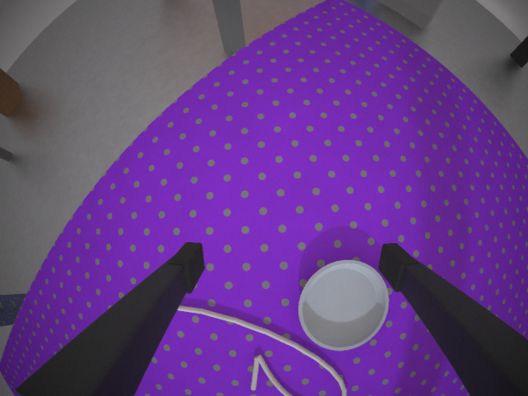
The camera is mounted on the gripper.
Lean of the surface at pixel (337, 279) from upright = 90°
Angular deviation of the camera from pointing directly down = 14°
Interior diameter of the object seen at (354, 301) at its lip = 0.09 metres
